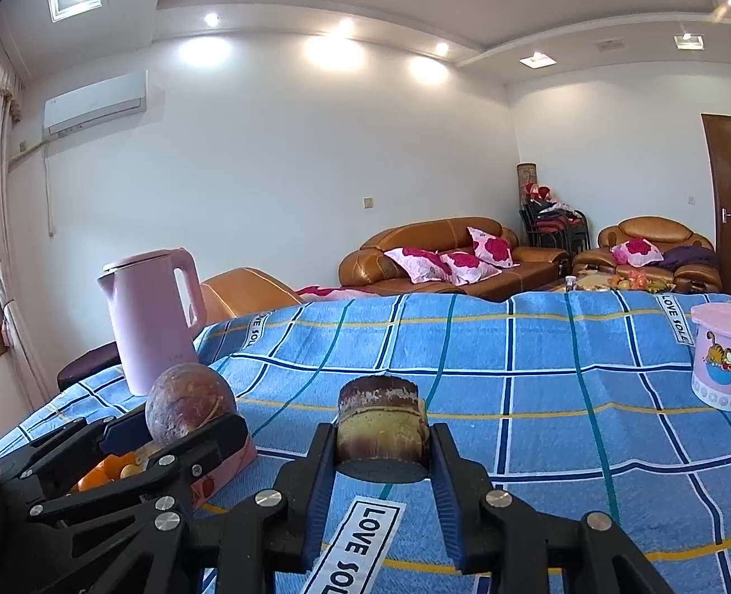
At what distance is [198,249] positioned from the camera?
218.1cm

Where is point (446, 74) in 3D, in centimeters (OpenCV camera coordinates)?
(88.3, -261.8, 327.8)

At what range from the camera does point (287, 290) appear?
4.388 ft

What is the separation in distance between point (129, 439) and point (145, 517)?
0.097 metres

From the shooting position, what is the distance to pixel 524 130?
3.865 m

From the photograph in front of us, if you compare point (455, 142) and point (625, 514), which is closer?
point (625, 514)

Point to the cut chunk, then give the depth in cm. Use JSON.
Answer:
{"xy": [381, 432], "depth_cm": 9.9}

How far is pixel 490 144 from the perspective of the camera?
371.1 cm

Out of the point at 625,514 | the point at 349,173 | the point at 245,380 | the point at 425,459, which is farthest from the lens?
the point at 349,173

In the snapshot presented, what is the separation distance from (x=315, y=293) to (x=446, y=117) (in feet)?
8.870

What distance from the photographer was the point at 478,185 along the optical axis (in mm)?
3610

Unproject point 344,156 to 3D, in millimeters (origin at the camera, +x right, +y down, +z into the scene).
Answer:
(-183, -1195, 2735)

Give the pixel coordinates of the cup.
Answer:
(730, 362)

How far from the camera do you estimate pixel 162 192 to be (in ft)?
6.540

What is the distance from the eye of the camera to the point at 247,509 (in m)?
0.065

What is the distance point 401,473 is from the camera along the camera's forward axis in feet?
0.329

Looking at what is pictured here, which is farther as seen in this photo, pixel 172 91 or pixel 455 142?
pixel 455 142

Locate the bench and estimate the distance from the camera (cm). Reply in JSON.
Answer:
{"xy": [571, 407], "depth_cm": 25.3}

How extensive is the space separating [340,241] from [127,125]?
1.976 metres

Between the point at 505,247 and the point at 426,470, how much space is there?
3.282 meters
